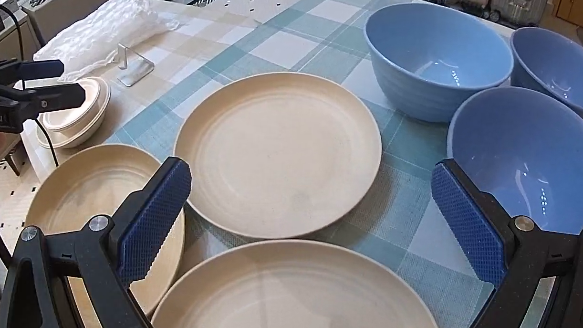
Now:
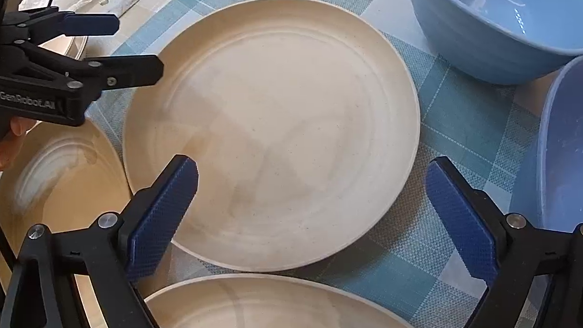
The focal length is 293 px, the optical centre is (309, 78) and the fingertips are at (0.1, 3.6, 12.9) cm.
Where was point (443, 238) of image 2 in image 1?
[407, 223]
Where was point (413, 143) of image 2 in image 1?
[377, 160]
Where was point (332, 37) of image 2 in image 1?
[320, 99]
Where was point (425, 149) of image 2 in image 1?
[386, 167]
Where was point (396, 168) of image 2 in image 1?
[364, 178]
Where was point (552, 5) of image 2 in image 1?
[478, 63]
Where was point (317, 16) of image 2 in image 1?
[308, 86]
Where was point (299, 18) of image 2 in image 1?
[295, 87]
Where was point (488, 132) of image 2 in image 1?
[435, 156]
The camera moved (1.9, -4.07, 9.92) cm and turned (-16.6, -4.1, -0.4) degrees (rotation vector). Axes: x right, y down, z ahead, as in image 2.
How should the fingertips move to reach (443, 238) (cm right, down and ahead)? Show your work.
Same point in image 1: (407, 223)
Lens distortion: significant, but it mostly cancels in the depth
Without the rotation = (407, 223) rotated by (16.6, 4.1, 0.4) degrees = (420, 131)
Disparity in y = 131 - 238 = -107 px
Pixels from centre = 131 - 78 = 53 px
Depth = (focal length * move down - pixels from centre * move ahead) / disparity = (293 * (-4.07) - 53 * 9.92) / (-107) = (-1192.51 - 525.76) / (-107) = -1718.27 / (-107) = 16.1 cm
Right of the camera ~ 9.0 cm
Down from the camera ~ 10.8 cm
Offset = (right, down, depth) - fingertips = (9.0, 10.8, 16.1) - (0.1, 3.6, 12.9) = (8.9, 7.2, 3.2) cm
Between the fingers? no
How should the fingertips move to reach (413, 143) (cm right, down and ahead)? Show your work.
Same point in image 1: (377, 160)
Lens distortion: small
Without the rotation = (377, 160) rotated by (16.6, 4.1, 0.4) degrees = (396, 74)
Disparity in y = 74 - 143 = -69 px
Pixels from centre = 74 - 78 = -4 px
Depth = (focal length * move down - pixels from centre * move ahead) / disparity = (293 * (-4.07) - (-4) * 9.92) / (-69) = (-1192.51 - (-39.68)) / (-69) = -1152.83 / (-69) = 16.7 cm
Right of the camera ~ 6.3 cm
Down from the camera ~ 3.9 cm
Offset = (right, down, depth) - fingertips = (6.3, 3.9, 16.7) - (0.1, 3.6, 12.9) = (6.2, 0.3, 3.8) cm
Between the fingers? no
